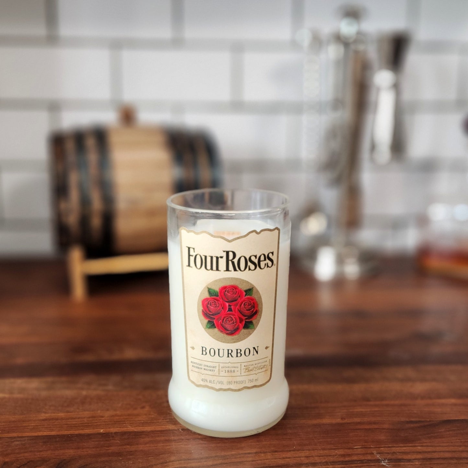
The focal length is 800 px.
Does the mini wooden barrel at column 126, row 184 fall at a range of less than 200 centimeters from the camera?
yes
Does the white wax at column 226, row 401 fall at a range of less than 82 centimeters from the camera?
yes
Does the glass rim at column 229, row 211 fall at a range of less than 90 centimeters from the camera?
yes
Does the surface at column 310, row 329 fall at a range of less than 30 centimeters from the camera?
no
